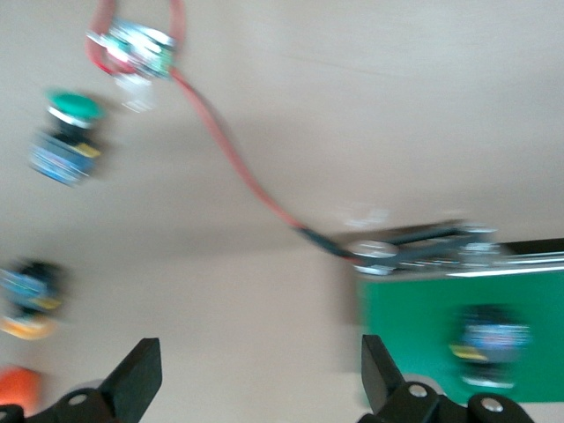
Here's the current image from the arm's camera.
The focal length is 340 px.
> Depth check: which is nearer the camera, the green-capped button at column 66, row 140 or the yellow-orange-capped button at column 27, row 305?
The green-capped button
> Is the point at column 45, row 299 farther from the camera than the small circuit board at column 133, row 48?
Yes
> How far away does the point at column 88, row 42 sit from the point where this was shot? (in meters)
0.302 m
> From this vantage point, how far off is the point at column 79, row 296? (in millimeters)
398 mm
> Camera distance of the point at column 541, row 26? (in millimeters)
281 mm
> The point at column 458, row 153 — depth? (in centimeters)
32.0 cm
